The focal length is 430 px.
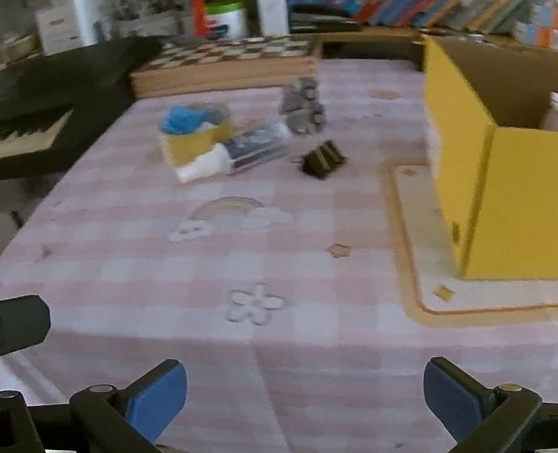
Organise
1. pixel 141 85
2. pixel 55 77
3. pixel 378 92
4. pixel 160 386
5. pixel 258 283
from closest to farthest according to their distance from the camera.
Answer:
pixel 160 386 < pixel 258 283 < pixel 378 92 < pixel 141 85 < pixel 55 77

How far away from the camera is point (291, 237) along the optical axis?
13.14 inches

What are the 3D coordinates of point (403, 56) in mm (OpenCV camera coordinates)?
(213, -302, 704)

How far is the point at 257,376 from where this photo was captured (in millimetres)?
277

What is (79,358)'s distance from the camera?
296mm

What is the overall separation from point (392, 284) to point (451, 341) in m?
0.059

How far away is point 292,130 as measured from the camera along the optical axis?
0.484 meters

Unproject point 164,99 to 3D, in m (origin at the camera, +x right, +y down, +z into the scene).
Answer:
(-0.173, -0.192, 0.624)

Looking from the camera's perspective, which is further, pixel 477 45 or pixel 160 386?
pixel 477 45

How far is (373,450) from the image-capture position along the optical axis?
0.335m

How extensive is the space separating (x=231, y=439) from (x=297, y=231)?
19.2cm

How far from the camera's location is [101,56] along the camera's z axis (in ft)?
2.307

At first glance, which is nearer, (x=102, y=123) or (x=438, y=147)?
(x=438, y=147)

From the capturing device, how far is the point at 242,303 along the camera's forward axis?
28.6 centimetres

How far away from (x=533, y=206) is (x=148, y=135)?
0.443m

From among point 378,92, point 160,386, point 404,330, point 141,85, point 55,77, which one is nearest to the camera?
point 160,386

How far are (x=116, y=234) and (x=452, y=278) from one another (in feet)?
0.902

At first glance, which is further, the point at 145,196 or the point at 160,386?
the point at 145,196

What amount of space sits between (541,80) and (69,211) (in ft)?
1.626

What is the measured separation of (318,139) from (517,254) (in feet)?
0.852

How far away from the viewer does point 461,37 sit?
58.0 cm

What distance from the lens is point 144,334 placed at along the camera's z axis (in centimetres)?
27.1

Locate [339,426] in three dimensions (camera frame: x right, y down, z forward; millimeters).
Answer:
(45, 154, 310)
